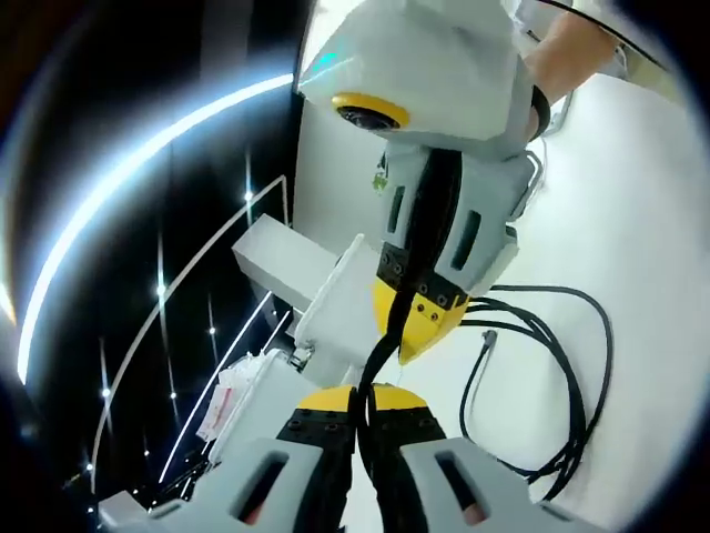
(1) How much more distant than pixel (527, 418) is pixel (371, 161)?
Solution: 2.581 metres.
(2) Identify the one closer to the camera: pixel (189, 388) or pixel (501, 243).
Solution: Pixel (501, 243).
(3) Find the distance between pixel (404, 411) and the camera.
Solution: 0.075 metres.
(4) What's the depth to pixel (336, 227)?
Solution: 3.983 metres.
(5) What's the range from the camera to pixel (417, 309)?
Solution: 0.121 metres.
